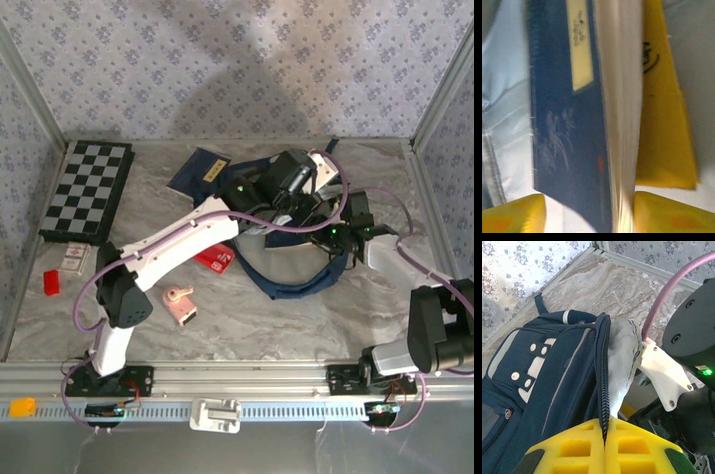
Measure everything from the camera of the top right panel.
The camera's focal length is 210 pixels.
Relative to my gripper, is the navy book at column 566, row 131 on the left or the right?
left
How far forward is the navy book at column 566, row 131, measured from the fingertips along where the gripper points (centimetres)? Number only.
5.2
